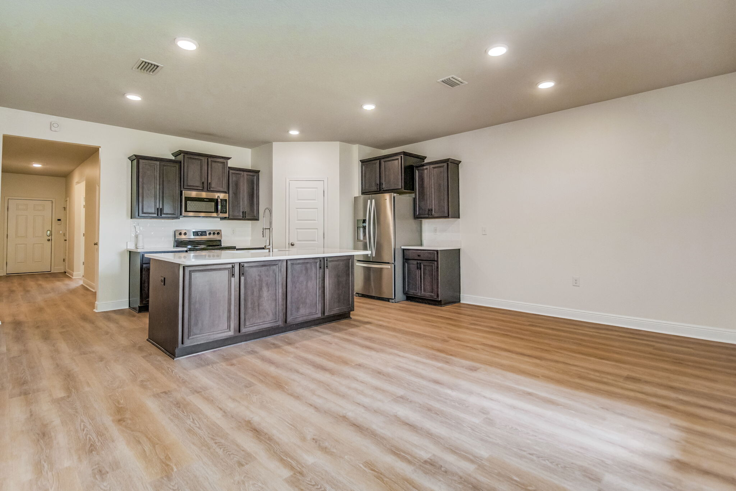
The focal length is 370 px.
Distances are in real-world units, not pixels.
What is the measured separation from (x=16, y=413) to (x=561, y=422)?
3.17 metres

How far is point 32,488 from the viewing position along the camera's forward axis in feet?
5.01

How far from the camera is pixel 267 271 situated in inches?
146

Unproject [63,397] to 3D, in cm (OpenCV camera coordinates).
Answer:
(-199, 99, 240)

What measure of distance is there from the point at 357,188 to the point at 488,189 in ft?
7.39

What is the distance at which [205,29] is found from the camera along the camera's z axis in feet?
9.18

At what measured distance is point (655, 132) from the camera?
3971 millimetres

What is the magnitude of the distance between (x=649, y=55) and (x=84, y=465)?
4.85 metres

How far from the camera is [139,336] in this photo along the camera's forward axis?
12.6ft

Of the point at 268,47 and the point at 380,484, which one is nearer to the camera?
the point at 380,484

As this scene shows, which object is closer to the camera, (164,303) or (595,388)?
(595,388)

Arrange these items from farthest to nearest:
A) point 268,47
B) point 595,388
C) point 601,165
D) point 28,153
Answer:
point 28,153 → point 601,165 → point 268,47 → point 595,388

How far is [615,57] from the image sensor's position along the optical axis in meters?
3.21

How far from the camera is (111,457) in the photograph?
68.9 inches

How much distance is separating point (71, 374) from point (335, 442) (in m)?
2.27

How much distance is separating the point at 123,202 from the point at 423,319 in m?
4.63

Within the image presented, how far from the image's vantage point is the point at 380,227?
5.86 meters

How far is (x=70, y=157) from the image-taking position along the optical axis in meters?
7.13

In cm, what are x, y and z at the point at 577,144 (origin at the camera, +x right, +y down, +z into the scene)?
(258, -125, 452)

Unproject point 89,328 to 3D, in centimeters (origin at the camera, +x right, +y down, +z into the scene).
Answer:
(-317, 95, 418)

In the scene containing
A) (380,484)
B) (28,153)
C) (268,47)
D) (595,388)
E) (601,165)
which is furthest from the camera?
(28,153)

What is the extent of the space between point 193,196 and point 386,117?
10.5ft

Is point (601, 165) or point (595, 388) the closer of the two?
point (595, 388)
